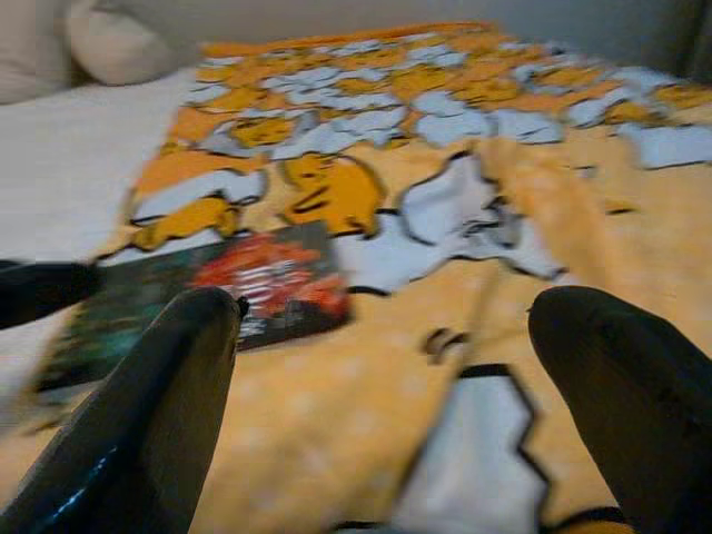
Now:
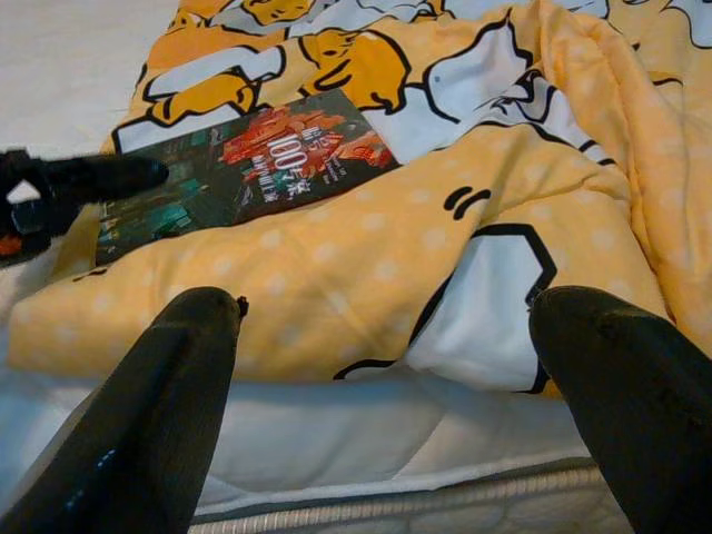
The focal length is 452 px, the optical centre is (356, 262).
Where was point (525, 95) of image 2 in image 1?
[494, 220]
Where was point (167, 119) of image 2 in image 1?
[150, 244]
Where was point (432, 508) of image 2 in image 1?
out of view
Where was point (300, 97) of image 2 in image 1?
[282, 224]
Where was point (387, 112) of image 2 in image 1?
[362, 238]
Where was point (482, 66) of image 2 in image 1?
[452, 190]
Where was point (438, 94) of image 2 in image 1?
[411, 218]
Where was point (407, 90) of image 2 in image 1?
[380, 216]
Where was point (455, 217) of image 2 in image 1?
[434, 363]
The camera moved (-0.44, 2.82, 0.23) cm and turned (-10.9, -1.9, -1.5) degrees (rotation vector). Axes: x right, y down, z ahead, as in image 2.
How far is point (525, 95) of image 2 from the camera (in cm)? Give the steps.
Match in image 1: (494, 220)
Lens distortion: small
With the camera's turn undone = (494, 220) rotated by (10.9, 1.9, 1.5) degrees = (518, 134)
Shift in y = 134 − 95 = 39 px
Pixels from centre = 134 − 262 = -128 px
Depth = (focal length × move down − pixels from centre × move ahead) / shift = (452 × 2.82 − (-128) × 0.23) / 39 = (1274.64 − (-29.44)) / 39 = 1304.08 / 39 = 33.4 cm
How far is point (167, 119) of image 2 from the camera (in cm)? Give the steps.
Match in image 1: (150, 244)
Lens distortion: small
With the camera's turn undone = (150, 244) rotated by (10.9, 1.9, 1.5) degrees = (164, 152)
Shift in y = 152 − 119 = 33 px
Pixels from centre = 152 − 262 = -110 px
Depth = (focal length × move down − pixels from centre × move ahead) / shift = (452 × 2.82 − (-110) × 0.23) / 33 = (1274.64 − (-25.3)) / 33 = 1299.94 / 33 = 39.4 cm
